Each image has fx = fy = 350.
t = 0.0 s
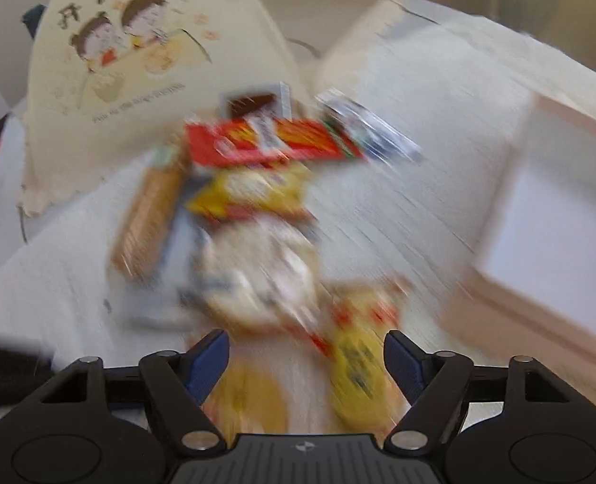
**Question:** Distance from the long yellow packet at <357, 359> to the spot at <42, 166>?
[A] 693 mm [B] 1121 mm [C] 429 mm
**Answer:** [C]

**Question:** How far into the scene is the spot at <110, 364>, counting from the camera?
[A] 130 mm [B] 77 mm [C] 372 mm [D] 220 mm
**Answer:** [D]

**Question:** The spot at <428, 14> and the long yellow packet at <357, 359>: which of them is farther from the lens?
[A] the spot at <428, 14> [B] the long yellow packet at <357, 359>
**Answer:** [A]

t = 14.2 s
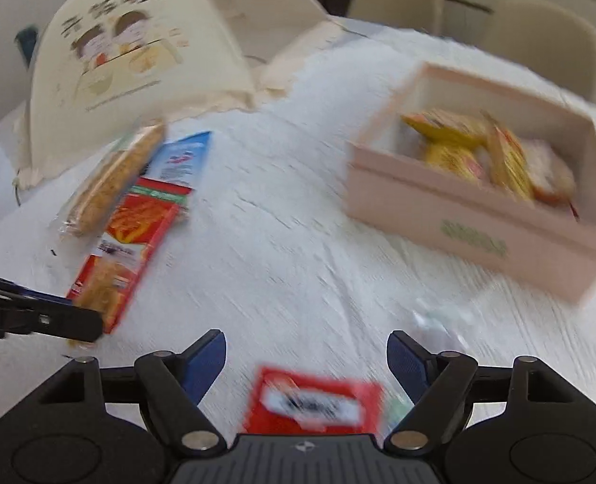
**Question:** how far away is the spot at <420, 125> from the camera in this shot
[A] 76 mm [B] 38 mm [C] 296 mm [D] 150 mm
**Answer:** [C]

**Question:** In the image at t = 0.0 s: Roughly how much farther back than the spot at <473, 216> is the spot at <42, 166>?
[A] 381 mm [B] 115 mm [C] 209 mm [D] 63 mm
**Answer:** [B]

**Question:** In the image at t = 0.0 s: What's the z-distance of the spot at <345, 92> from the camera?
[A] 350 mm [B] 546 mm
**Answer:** [A]

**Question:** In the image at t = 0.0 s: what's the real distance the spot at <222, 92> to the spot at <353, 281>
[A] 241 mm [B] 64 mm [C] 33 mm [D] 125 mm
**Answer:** [A]

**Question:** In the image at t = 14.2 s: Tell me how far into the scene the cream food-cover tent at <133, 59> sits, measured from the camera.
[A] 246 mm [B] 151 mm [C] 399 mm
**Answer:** [C]

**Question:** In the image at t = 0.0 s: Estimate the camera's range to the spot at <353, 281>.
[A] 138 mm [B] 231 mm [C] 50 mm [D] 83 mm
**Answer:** [B]

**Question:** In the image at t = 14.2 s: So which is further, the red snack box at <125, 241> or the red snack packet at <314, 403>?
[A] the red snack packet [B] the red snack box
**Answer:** [B]

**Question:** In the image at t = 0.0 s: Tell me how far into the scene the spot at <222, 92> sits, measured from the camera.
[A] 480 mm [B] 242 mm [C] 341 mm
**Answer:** [C]

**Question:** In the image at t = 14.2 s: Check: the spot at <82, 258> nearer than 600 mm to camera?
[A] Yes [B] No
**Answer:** [A]

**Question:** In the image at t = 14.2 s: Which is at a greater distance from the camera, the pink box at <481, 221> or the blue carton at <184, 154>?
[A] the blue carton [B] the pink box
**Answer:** [A]

